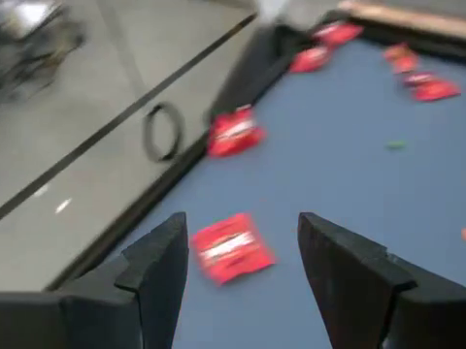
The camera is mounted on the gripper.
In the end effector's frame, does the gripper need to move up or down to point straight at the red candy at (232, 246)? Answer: down
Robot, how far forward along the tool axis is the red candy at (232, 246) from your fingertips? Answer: 21.7cm
